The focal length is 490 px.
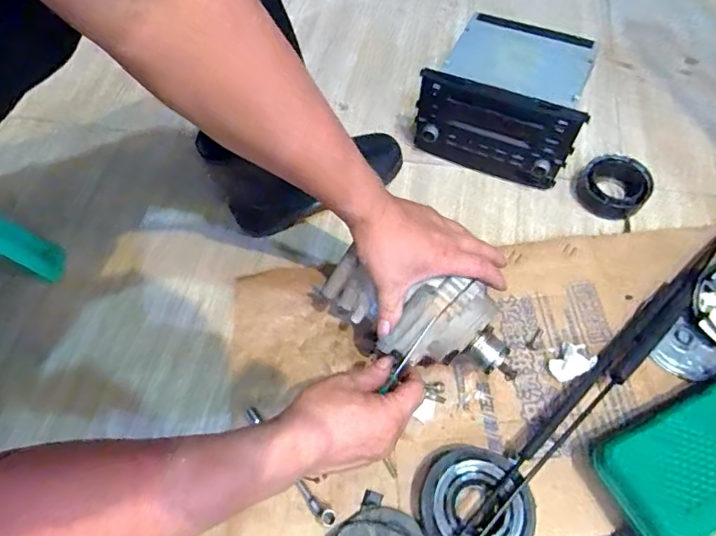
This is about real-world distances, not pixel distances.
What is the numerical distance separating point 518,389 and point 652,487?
0.150 m

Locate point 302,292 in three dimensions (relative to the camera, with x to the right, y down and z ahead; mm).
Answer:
(-70, 30, 611)

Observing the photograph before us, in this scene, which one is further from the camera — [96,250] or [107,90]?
[107,90]

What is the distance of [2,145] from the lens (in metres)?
0.757

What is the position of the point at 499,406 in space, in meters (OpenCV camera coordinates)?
(0.155, 0.152, 0.533)

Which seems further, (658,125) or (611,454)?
(658,125)

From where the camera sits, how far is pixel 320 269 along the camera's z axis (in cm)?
63.8

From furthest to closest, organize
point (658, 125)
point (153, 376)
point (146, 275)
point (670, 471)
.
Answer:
point (658, 125)
point (146, 275)
point (153, 376)
point (670, 471)

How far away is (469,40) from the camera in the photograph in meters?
0.686

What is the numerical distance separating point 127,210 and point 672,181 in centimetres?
78.8

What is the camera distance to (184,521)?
29.7cm

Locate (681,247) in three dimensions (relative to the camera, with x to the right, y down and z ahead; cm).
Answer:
(41.1, -2.6, 61.9)

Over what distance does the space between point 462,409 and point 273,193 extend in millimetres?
337

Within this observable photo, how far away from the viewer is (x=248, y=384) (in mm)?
557

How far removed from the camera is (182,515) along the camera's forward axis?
0.979 ft

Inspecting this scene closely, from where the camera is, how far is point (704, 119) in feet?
2.477

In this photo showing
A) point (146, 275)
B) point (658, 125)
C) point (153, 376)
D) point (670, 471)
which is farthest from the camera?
point (658, 125)

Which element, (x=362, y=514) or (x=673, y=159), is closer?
(x=362, y=514)

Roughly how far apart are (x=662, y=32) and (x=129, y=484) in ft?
3.536

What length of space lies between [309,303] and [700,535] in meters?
0.437

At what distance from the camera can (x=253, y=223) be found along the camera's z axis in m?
0.620

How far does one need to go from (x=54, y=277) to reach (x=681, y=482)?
2.406 ft

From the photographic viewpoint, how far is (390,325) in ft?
1.481
